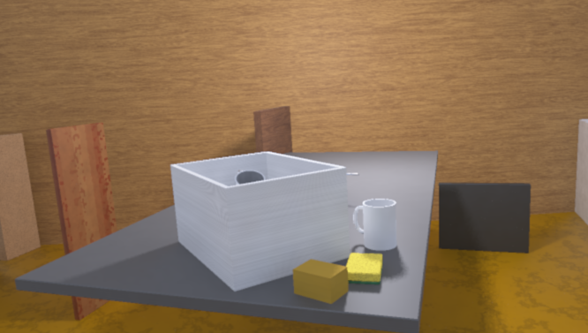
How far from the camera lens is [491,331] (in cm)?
200.4

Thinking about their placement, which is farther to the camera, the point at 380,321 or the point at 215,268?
the point at 215,268

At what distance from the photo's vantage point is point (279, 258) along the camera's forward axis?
98.9 centimetres

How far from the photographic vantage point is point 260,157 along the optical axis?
1.372 m

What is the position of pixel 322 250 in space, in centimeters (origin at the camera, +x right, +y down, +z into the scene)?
(6.6, 19.4, 104.6)

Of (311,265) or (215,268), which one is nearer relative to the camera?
(311,265)

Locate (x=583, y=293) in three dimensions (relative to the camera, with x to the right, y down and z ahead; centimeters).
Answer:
(146.5, 64.6, 229.3)

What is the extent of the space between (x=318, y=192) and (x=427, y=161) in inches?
56.33

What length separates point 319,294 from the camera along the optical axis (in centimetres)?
87.7

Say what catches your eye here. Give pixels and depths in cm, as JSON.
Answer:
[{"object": "mug", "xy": [378, 223], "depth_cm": 111.1}, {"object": "block", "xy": [320, 280], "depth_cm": 86.8}, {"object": "sponge", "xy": [365, 268], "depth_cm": 95.5}]

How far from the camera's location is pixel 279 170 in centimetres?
132.0

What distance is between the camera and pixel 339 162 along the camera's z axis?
241.0 centimetres

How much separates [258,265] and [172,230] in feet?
1.693

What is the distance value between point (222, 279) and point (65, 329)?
5.555 ft

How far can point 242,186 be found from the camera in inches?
36.36

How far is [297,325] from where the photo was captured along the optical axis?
7.076 ft

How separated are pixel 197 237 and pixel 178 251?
0.389ft

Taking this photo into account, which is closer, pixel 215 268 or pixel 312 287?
pixel 312 287
